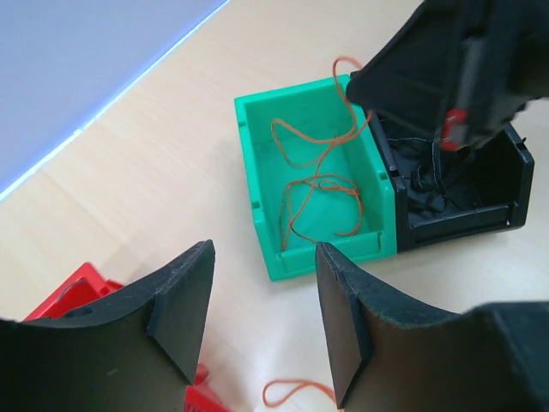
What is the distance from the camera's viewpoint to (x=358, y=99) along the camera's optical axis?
0.216 m

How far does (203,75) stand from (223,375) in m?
0.385

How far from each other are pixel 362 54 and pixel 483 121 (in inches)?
14.24

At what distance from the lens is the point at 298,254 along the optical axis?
0.304 meters

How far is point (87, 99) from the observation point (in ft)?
1.458

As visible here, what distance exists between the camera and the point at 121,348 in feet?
0.198

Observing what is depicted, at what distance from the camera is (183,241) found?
14.67 inches

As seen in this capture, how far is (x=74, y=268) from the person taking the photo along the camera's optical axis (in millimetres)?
372

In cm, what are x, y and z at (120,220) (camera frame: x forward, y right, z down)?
(39.1, -18.3, 1.1)

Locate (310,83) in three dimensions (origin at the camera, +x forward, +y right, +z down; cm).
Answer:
(34.1, 3.5, -12.9)

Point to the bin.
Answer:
[257,172]

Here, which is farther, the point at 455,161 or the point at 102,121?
the point at 102,121

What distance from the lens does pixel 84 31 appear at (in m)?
0.393

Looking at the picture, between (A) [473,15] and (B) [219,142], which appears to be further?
(B) [219,142]

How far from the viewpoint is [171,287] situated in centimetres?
9.2

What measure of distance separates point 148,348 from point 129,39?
483mm

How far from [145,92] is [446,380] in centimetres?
51.2

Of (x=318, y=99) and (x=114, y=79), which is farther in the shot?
(x=114, y=79)
